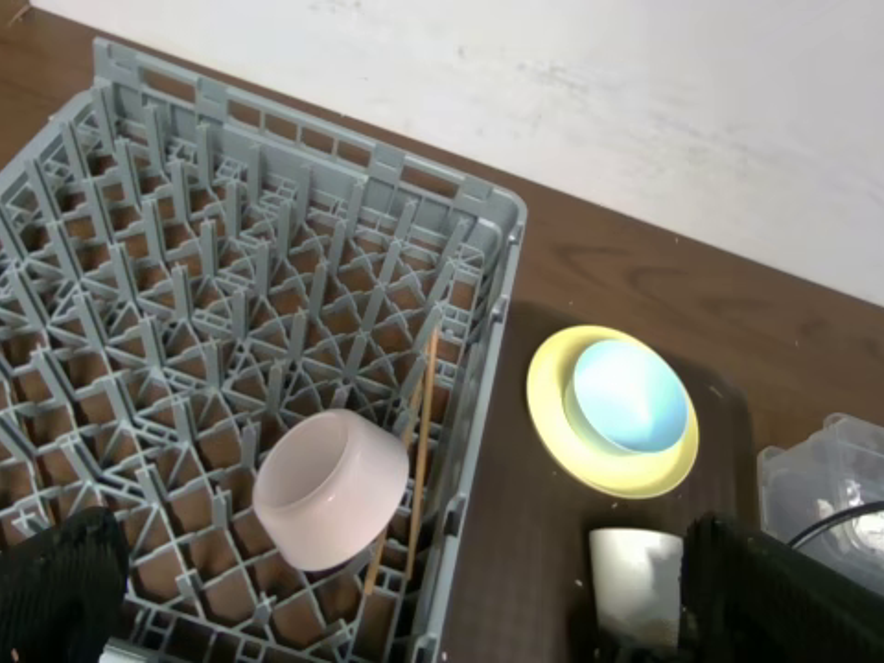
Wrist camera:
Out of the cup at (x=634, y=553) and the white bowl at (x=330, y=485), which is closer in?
white bowl
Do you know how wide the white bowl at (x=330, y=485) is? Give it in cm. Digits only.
10.7
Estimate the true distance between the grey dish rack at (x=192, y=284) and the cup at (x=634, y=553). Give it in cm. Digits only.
46.2
